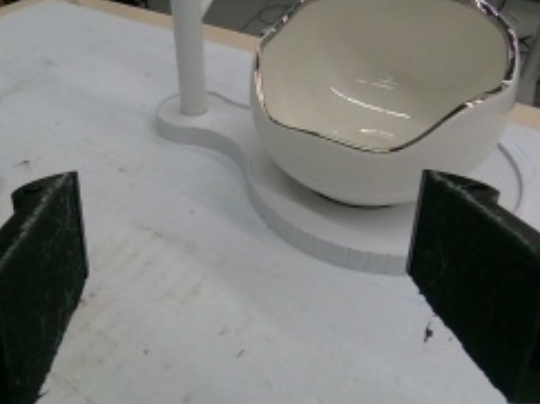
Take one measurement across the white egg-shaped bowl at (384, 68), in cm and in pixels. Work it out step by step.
Real size ≈ 12.4 cm
Opposite edges: (252, 76), (512, 104)
Size in the image = √((512 − 252)² + (104 − 76)²) = 262 px
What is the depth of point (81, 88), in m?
0.44
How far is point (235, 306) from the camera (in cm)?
24.6
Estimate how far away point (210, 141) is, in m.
0.35
